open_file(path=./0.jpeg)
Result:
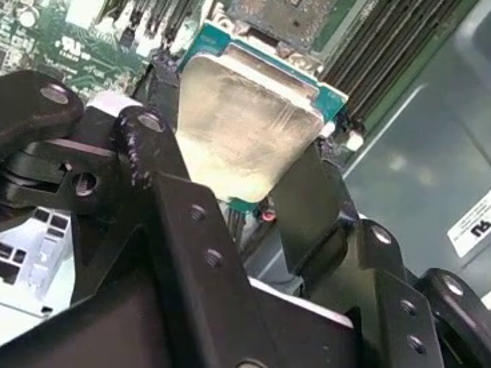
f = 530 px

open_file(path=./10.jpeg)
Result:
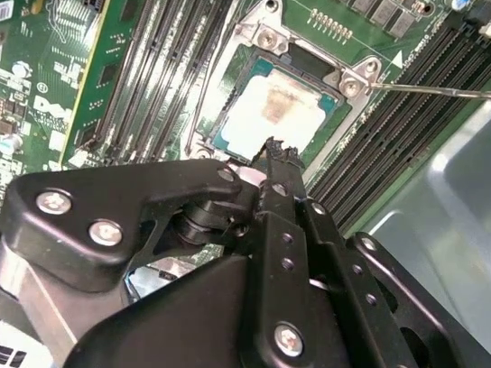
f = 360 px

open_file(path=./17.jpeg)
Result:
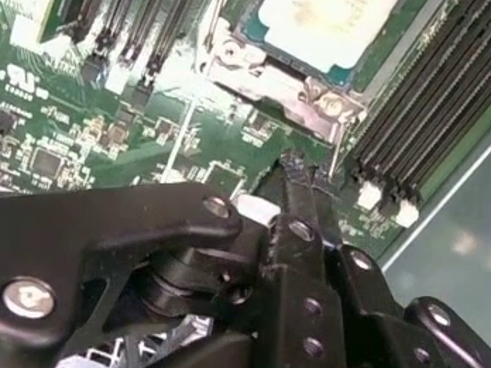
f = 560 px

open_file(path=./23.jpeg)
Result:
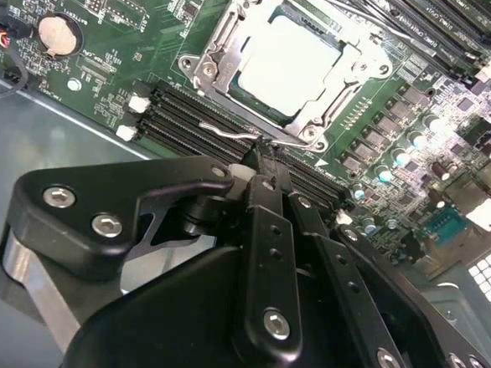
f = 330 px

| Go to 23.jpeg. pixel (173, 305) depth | 0.065 m |
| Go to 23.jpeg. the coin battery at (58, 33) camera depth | 0.174 m |
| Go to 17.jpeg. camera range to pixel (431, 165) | 0.246 m |
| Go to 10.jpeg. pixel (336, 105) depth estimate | 0.179 m |
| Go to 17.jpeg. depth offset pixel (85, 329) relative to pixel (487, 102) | -0.139 m |
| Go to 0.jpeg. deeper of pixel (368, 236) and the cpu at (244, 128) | The cpu at (244, 128) |
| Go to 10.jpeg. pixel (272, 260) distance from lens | 0.080 m |
